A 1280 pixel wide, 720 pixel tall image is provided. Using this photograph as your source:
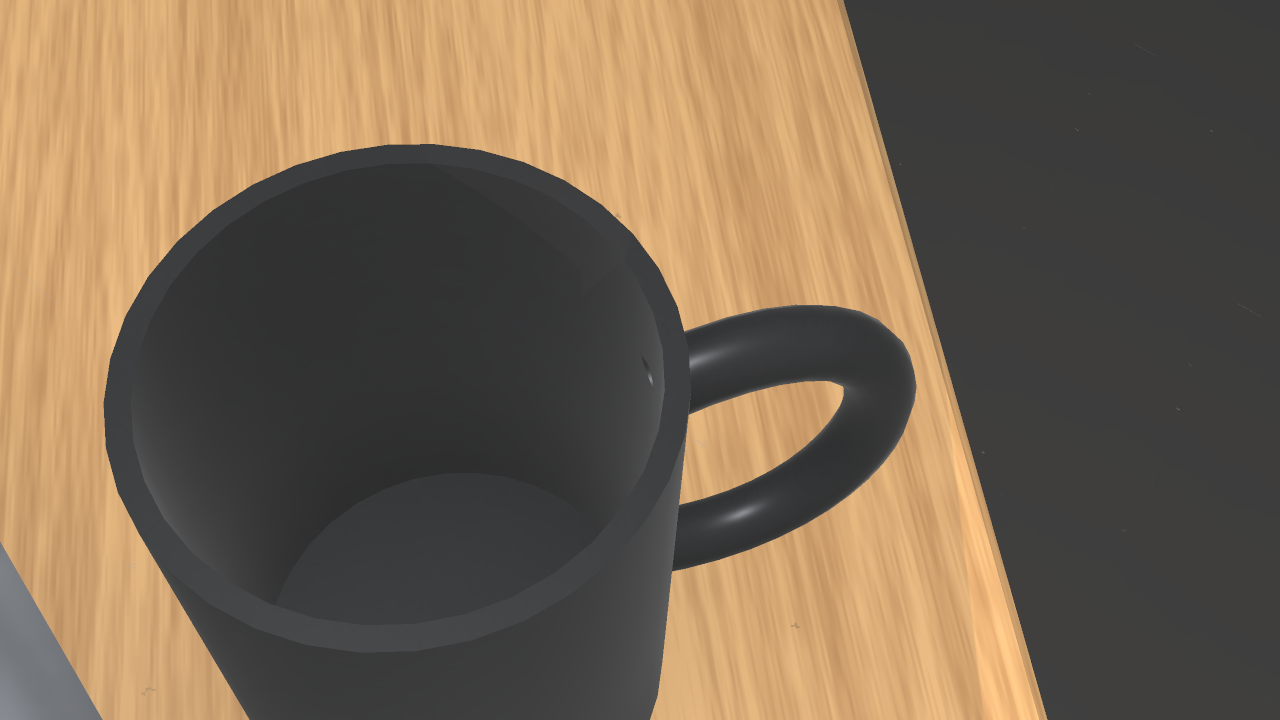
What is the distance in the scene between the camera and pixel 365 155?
0.650ft

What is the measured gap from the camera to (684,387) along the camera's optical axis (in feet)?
0.60

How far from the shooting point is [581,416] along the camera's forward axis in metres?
0.24

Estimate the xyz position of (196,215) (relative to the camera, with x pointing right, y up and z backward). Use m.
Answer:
(-0.083, 0.027, -0.302)

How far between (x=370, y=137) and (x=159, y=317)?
131 millimetres

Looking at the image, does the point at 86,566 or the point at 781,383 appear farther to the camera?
the point at 86,566

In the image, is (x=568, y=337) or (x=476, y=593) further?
(x=476, y=593)

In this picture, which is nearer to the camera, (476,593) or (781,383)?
(781,383)

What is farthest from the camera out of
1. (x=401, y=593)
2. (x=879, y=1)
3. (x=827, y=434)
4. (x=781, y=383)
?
(x=879, y=1)

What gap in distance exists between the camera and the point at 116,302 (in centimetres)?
29.2

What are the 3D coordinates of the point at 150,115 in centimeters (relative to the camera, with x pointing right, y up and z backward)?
(-9.6, 4.8, -31.4)

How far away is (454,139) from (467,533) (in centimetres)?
8.6

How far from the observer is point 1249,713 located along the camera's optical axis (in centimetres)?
96.4

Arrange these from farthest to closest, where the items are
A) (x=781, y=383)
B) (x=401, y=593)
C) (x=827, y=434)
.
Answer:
1. (x=401, y=593)
2. (x=827, y=434)
3. (x=781, y=383)

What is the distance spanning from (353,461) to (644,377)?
0.07 meters

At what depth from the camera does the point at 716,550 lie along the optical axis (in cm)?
24.5

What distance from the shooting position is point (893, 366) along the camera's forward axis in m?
0.21

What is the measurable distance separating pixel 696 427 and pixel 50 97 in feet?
0.47

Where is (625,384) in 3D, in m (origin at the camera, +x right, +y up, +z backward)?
(-0.002, -0.003, -0.215)

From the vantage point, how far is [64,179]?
30.5 centimetres

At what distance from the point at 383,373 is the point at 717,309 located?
77 millimetres

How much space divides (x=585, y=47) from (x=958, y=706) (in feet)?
0.49

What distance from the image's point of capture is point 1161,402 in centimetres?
107.1
